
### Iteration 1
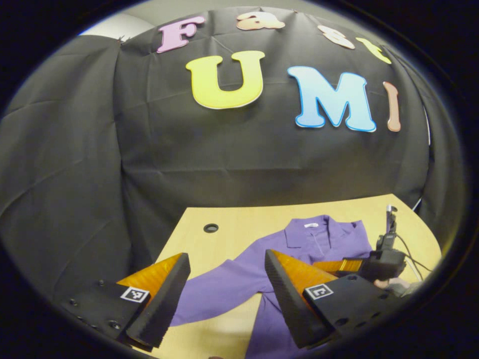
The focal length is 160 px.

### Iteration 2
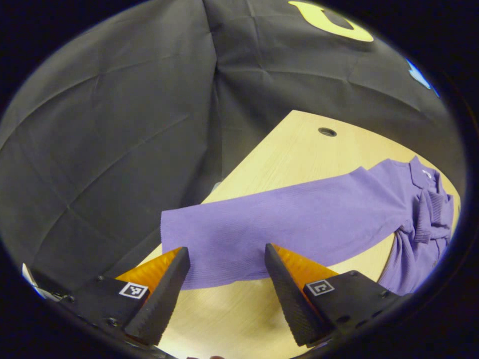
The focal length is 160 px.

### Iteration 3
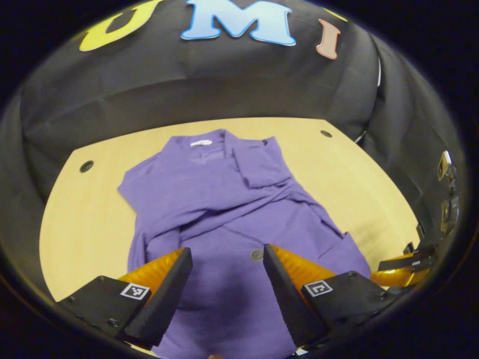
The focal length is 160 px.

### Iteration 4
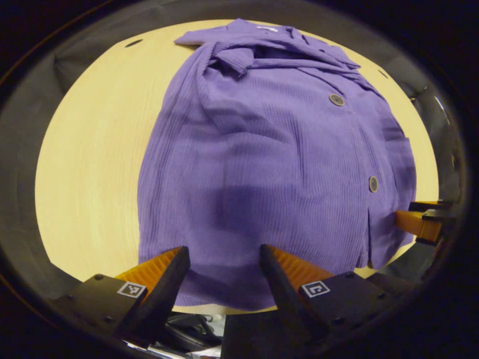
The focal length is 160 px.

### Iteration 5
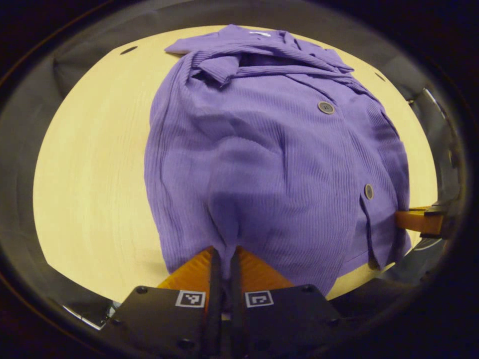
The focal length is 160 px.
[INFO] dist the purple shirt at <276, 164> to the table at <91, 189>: 219 millimeters
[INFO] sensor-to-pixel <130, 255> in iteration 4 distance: 125 millimeters
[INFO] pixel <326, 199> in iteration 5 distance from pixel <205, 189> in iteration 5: 112 millimeters
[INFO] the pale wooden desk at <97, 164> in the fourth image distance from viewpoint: 139 millimeters
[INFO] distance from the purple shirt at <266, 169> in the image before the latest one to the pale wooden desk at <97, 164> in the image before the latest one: 201 millimeters
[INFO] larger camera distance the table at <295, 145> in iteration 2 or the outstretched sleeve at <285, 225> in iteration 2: the table
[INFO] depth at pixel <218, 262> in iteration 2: 161 millimeters
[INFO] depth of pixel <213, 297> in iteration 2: 127 millimeters
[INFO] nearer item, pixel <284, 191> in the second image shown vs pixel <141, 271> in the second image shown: pixel <141, 271> in the second image shown
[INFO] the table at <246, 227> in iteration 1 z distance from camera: 599 millimeters
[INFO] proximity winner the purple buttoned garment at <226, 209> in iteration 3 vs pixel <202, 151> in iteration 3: the purple buttoned garment at <226, 209> in iteration 3
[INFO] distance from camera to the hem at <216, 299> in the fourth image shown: 115 millimeters
